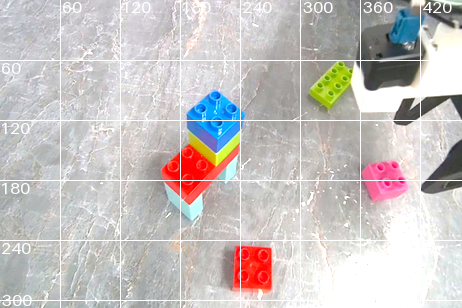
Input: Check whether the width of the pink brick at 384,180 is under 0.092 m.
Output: Yes.
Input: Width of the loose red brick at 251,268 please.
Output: 0.032 m.
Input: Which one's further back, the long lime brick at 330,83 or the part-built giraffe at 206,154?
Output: The long lime brick.
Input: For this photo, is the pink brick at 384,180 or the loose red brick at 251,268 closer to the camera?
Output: The loose red brick.
